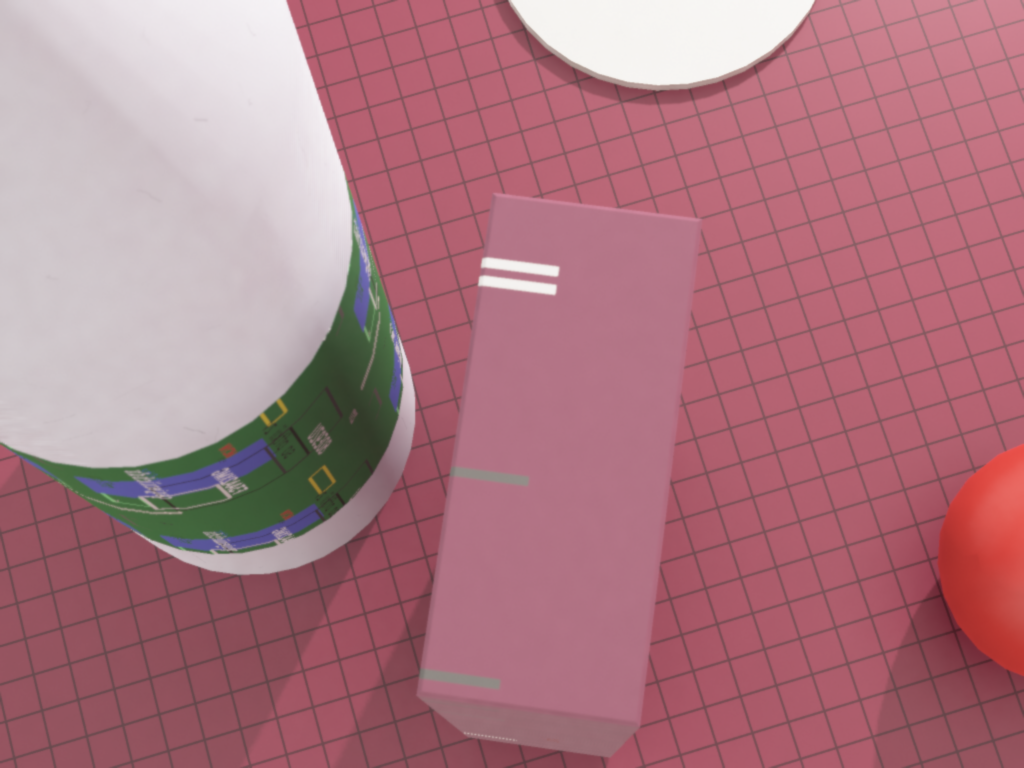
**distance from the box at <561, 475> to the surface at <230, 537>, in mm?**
About 137 millimetres.

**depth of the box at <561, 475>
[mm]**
About 307 millimetres.

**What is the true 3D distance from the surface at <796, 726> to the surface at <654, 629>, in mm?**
About 44 millimetres.

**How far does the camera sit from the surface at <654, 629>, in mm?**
About 477 millimetres.

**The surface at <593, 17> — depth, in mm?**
About 513 millimetres.

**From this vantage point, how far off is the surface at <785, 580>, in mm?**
About 479 millimetres.

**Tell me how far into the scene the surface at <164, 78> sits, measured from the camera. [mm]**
About 242 millimetres.

